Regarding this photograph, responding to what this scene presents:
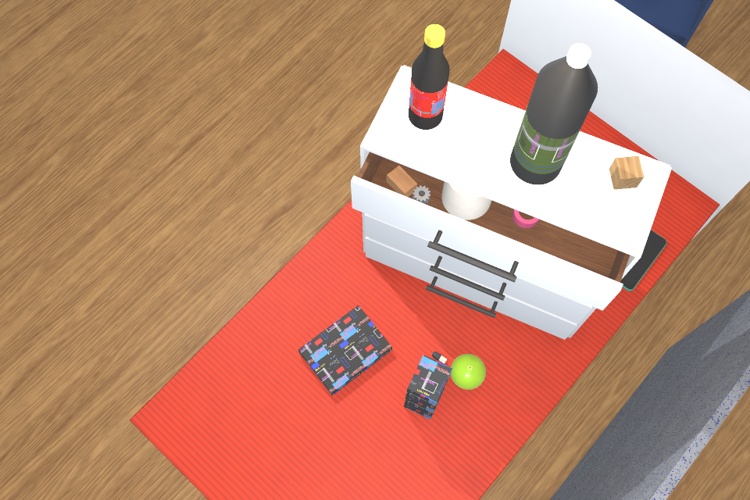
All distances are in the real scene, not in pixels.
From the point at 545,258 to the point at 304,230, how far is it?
62.60 inches

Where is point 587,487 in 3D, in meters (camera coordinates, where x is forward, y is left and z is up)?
(2.015, -0.538, -0.599)

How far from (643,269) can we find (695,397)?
305 millimetres

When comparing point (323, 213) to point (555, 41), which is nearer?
point (555, 41)

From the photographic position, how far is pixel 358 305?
1.751m

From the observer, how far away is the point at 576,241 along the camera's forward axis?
1.431 meters

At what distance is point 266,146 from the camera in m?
2.921

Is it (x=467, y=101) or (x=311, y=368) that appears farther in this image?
(x=311, y=368)

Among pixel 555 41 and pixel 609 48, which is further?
pixel 555 41

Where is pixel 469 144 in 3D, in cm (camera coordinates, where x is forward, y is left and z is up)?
(136.7, -16.3, 18.1)

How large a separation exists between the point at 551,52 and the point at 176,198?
149.4cm

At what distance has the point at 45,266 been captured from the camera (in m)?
2.749

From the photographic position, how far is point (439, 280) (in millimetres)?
1750

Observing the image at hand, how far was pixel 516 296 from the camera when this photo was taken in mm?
1640

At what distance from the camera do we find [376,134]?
137.4 cm

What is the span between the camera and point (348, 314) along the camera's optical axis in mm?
1744

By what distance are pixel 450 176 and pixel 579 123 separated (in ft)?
0.838
